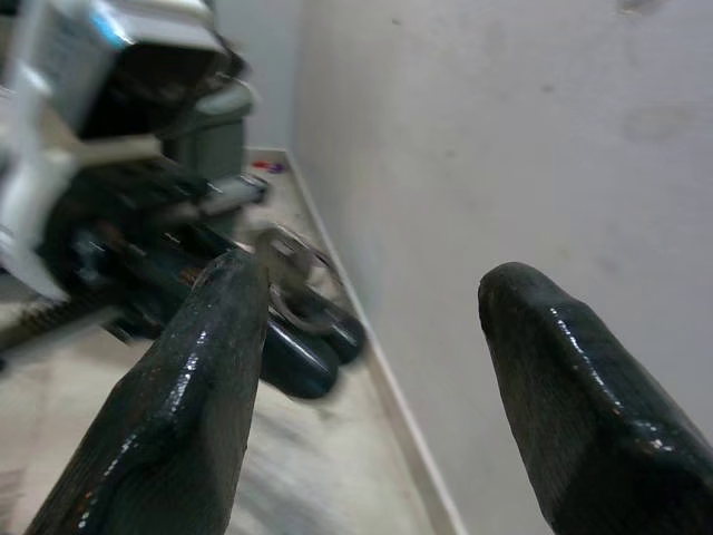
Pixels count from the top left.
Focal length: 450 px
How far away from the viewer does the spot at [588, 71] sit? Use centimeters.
Around 56.3 centimeters
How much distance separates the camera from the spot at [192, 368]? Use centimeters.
Around 6.3 centimeters
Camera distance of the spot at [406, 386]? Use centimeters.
Around 104.7 centimeters
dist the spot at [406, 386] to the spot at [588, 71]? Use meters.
Around 0.738 meters
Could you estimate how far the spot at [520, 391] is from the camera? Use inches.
Around 3.1 inches
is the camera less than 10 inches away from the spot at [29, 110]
Yep
